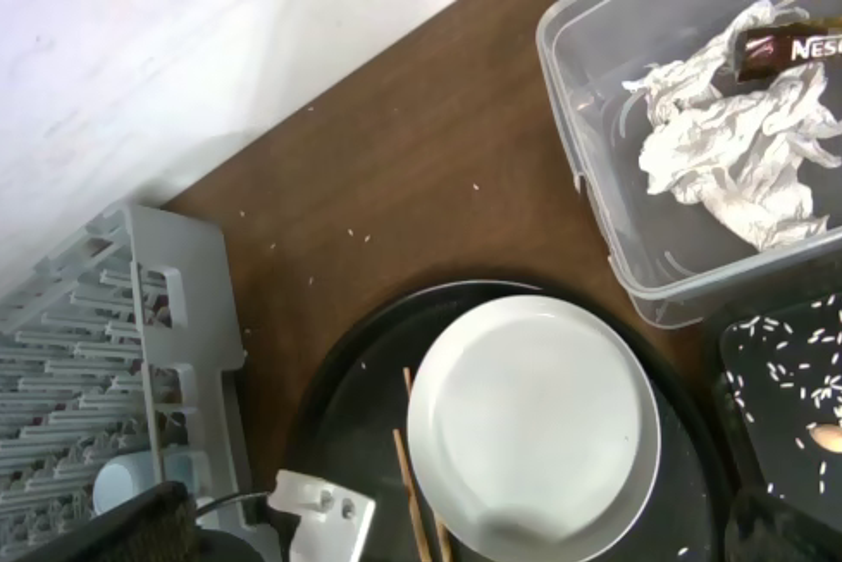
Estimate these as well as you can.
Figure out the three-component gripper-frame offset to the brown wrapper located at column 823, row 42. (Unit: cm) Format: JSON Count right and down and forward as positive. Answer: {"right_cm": 20.4, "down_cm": -7.8, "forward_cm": 27.6}
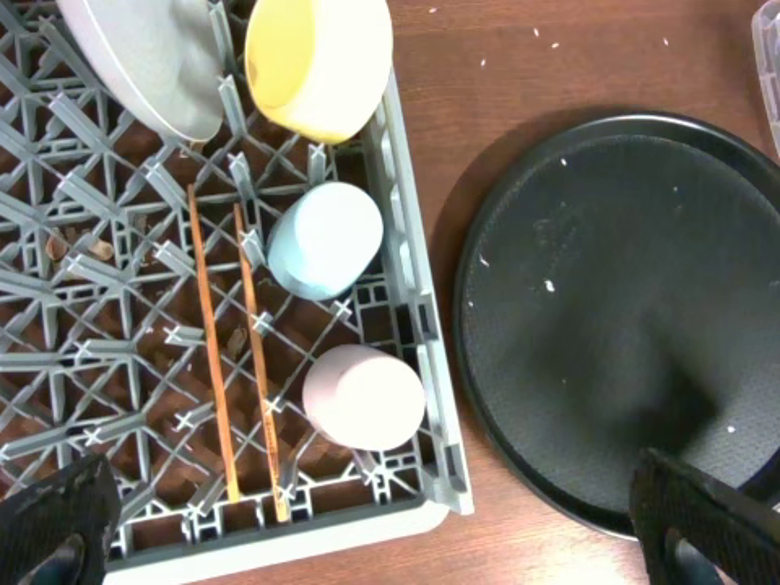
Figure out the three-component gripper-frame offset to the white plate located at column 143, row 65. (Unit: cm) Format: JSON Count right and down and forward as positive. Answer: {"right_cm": -14.2, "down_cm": -5.6, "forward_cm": 27.5}
